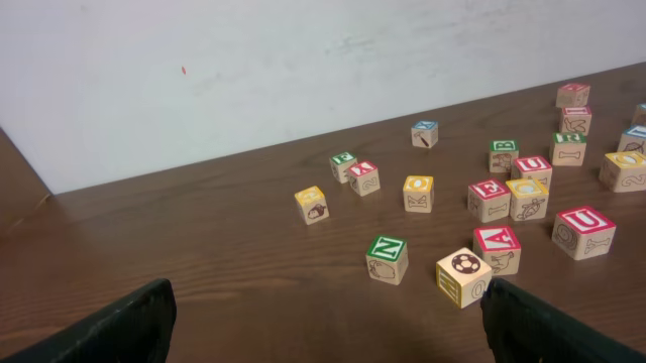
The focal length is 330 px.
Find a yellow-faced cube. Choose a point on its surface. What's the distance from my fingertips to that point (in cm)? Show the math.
Where the fingertips would meet: at (322, 297), depth ~ 9.5 cm
Yellow-faced cube: at (310, 198), depth ~ 38.7 cm
Ahead = object depth - fingertip depth = 38.7 - 9.5 = 29.2 cm
Right of the fingertips ~ -1.7 cm
Down from the fingertips ~ -1.5 cm
Total distance = sqrt(ahead**2 + right**2 + down**2) = sqrt(29.2**2 + (-1.7)**2 + (-1.5)**2) = 29.3 cm
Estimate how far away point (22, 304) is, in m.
0.380
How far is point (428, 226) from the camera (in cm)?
34.9
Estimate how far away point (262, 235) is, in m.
0.395
